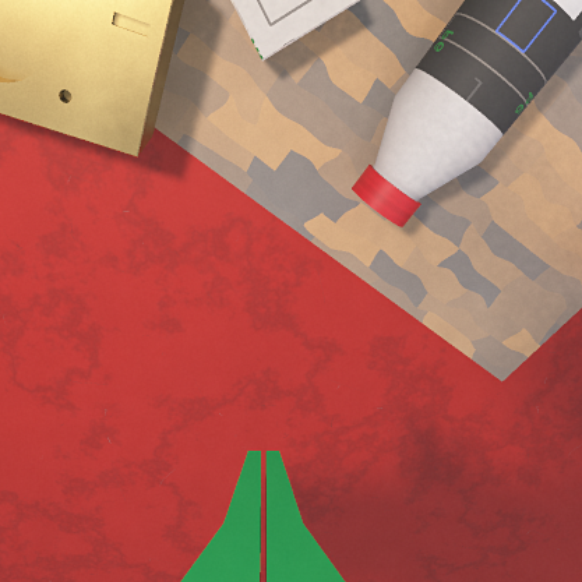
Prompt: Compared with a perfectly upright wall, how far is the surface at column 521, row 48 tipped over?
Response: 86 degrees.

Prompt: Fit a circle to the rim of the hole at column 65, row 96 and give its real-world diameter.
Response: 0.5 centimeters.

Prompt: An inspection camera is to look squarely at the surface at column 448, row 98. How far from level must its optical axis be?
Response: 60 degrees.

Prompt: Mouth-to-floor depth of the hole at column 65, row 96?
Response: 0.7 centimeters.

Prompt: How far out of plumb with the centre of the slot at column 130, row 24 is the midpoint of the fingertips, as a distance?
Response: 9.0 centimeters.

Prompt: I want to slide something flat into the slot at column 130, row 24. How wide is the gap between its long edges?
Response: 0.4 centimeters.

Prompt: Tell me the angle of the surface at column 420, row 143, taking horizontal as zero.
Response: 33 degrees.

